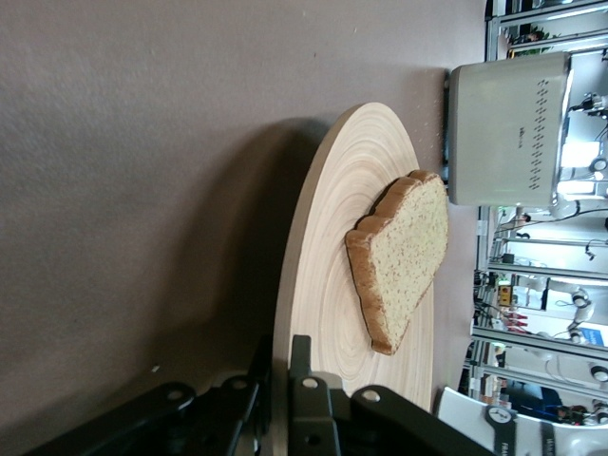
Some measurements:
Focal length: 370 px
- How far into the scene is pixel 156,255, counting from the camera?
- 14 centimeters
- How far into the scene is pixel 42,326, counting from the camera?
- 10 centimeters
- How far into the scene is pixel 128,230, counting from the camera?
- 13 centimeters
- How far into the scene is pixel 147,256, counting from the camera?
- 13 centimeters
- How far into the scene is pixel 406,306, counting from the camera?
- 30 centimeters
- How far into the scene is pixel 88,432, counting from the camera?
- 9 centimeters
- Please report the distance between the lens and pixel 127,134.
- 12 centimeters
